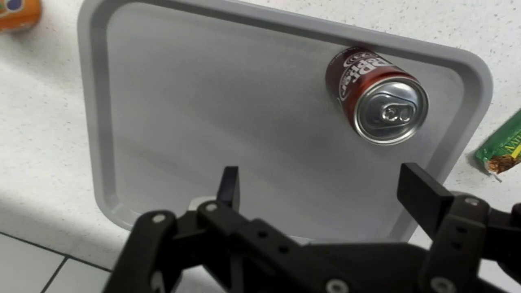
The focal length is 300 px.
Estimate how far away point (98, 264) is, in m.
0.451
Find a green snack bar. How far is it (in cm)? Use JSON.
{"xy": [504, 147], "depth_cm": 32.8}
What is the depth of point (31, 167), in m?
0.367
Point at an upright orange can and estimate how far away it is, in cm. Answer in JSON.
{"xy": [18, 14], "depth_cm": 25.2}
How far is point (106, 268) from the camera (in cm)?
45.5
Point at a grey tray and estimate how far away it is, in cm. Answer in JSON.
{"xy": [203, 102], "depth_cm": 32.3}
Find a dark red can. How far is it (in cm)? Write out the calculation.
Pixel: (362, 81)
Edges: (352, 128), (394, 65)
Span in the image = √((394 − 352)² + (128 − 65)²) = 76 px
Real span ≈ 5.4 cm
Distance = focal length × real span ÷ span in the image = 300 × 5.4 ÷ 76 = 21.3 cm
